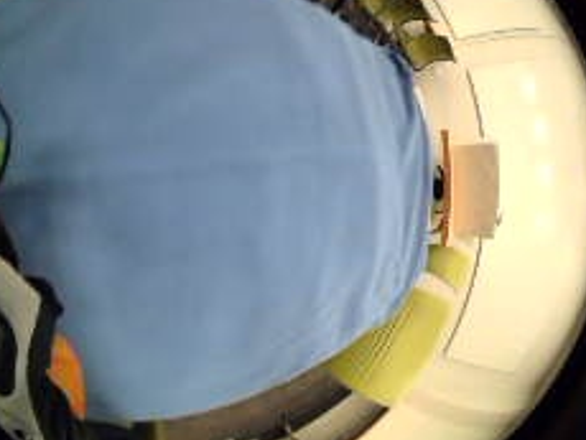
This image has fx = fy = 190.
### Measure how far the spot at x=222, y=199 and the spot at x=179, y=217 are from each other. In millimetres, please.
33 mm

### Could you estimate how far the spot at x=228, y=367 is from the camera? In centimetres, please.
14.7 cm

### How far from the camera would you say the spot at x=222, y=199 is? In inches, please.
5.1 in

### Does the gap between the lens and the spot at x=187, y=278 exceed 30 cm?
no

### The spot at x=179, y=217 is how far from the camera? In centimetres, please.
11.3 cm

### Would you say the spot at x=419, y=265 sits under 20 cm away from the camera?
no

